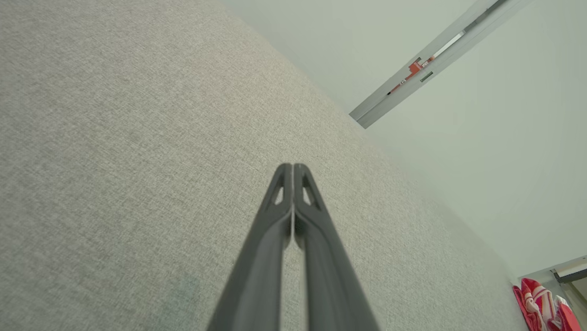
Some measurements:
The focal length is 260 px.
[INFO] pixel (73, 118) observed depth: 0.15 m.
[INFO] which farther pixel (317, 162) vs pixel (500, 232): Pixel (500, 232).
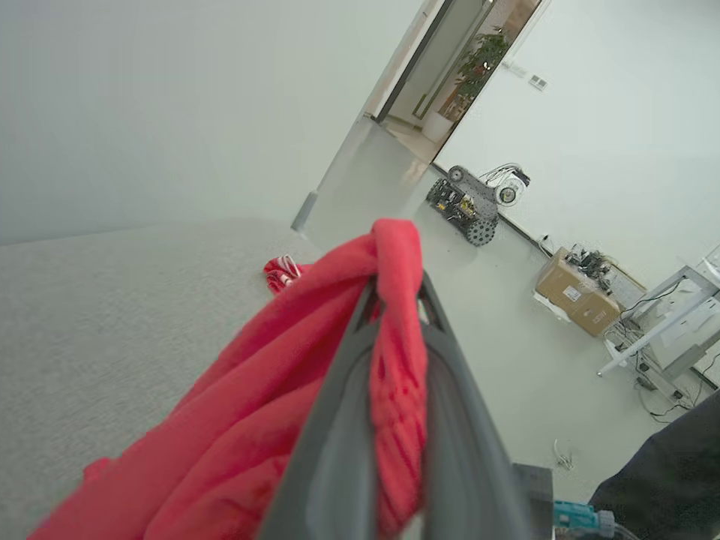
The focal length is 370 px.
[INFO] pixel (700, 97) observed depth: 2.63 m.
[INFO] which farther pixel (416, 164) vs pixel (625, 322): Pixel (416, 164).
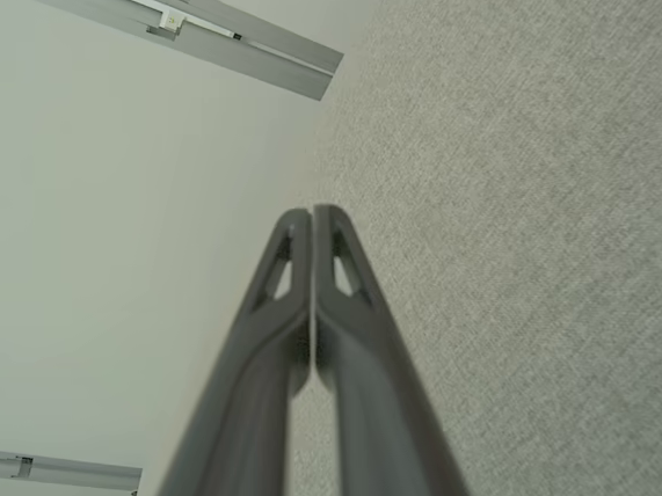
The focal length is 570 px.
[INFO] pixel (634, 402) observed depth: 0.16 m.
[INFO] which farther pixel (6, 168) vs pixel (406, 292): Pixel (6, 168).
